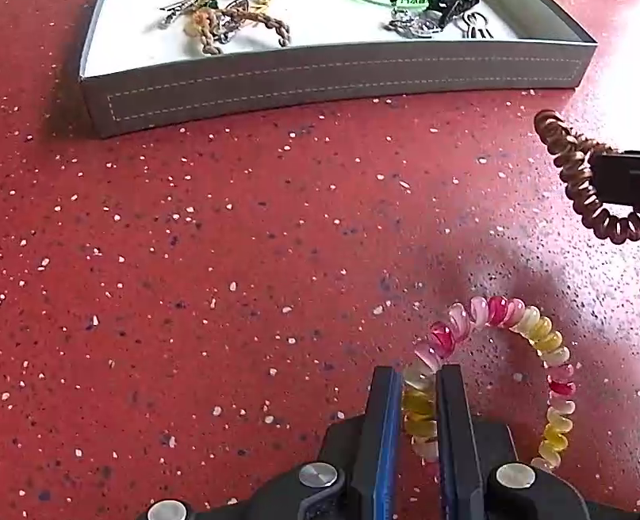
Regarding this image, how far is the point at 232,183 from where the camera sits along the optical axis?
0.211 m

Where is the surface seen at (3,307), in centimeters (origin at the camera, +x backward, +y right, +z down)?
(-17.4, -13.5, 1.9)

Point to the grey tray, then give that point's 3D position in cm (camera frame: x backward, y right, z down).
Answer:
(335, 86), at (-23.5, 0.6, -8.7)

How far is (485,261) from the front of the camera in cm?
19.3

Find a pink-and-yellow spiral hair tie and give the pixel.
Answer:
[546,339]

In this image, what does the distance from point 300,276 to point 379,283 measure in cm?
3.0

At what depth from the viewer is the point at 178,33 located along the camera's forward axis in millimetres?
276

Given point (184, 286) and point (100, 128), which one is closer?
point (184, 286)

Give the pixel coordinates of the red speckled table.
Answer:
[177, 268]

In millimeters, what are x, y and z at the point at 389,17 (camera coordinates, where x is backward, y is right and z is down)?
(-293, 40, -160)

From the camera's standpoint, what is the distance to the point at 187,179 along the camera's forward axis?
0.695 feet

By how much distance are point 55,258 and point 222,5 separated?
0.204 m

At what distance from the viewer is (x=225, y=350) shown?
0.168 meters

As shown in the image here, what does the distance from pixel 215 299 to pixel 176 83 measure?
103 mm

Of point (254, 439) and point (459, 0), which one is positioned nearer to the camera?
point (254, 439)

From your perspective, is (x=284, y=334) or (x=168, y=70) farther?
(x=168, y=70)

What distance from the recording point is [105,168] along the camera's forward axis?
0.215 m

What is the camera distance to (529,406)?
0.519 feet

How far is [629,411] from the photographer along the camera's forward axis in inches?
6.11

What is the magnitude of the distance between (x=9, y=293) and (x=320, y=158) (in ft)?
0.499
